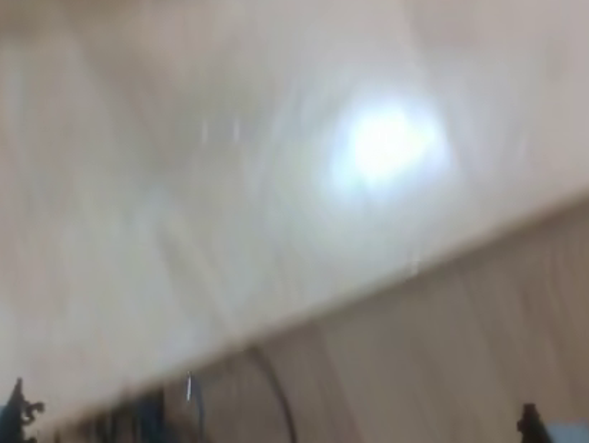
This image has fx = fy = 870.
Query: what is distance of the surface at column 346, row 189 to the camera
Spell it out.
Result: Thirty-five centimetres
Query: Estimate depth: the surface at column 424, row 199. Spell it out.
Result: Thirty-five centimetres
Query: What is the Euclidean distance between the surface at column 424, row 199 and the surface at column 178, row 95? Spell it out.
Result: Eleven centimetres
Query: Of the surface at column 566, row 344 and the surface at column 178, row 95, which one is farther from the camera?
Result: The surface at column 566, row 344
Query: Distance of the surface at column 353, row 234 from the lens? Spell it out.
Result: Thirty-five centimetres
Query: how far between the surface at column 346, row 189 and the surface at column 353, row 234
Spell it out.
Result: Two centimetres
